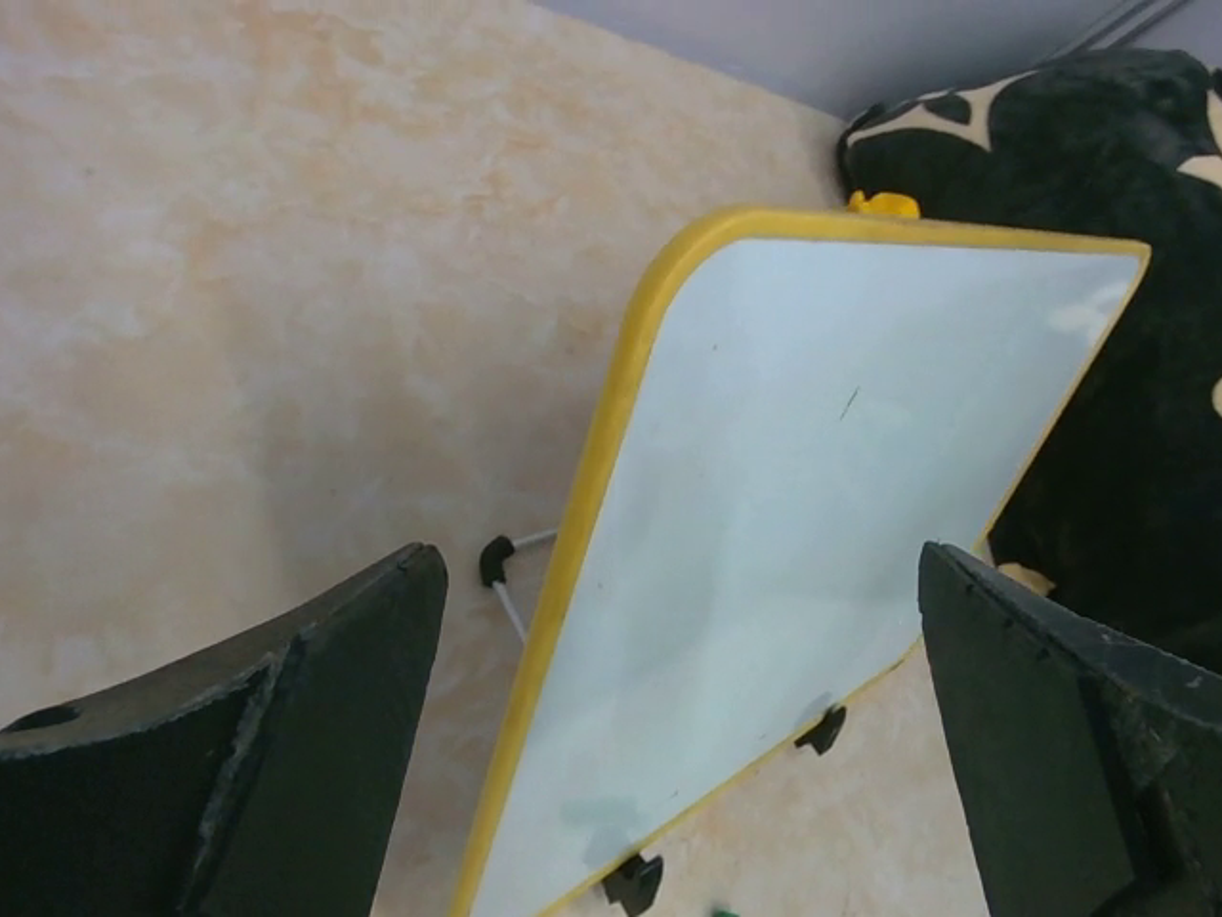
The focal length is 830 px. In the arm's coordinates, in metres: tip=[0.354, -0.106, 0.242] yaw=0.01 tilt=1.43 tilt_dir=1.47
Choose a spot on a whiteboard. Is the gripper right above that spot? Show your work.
Whiteboard: at (852, 352)
Going straight down, the gripper lands at: (311, 756)
Offset right in the image ~ 0.067 m
Offset up in the image ~ 0.084 m
Image right, in the arm's axes = (cos(yaw), sin(yaw)) = (cos(0.01), sin(0.01)) = (1.000, 0.010)
Image up, in the arm's axes = (-sin(yaw), cos(yaw)) = (-0.010, 1.000)
Move = offset right * image right + offset up * image up = 0.067 * (1.000, 0.010) + 0.084 * (-0.010, 1.000) = (0.066, 0.085) m
New position = tip + move = (0.354, -0.106) + (0.066, 0.085) = (0.420, -0.021) m
Length of the move = sqrt(0.066**2 + 0.085**2) = 0.108 m
Lined up (within 0.02 m)? 0.108 >= 0.02, so no
